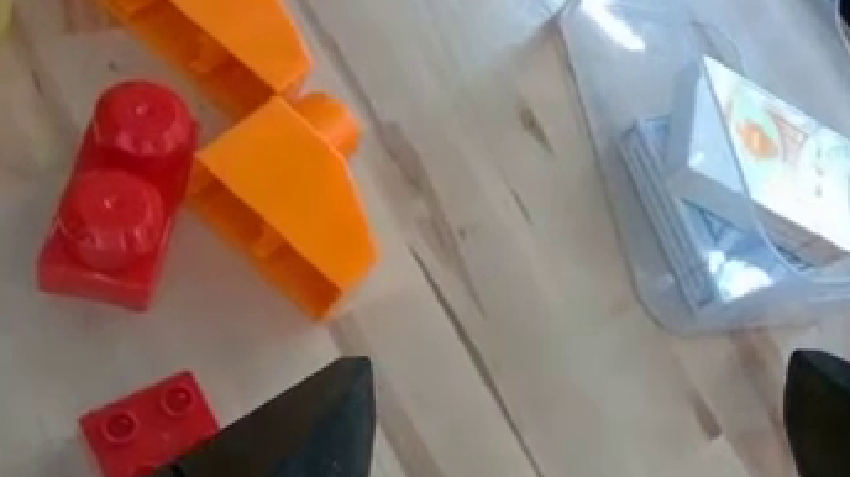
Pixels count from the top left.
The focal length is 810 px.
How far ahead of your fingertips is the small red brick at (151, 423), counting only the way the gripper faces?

9.5 cm

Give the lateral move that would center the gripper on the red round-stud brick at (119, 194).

left by 12.3 cm

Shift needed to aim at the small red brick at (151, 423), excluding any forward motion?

left by 11.3 cm / down by 6.4 cm

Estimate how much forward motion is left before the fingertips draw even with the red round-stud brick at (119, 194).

12.1 cm

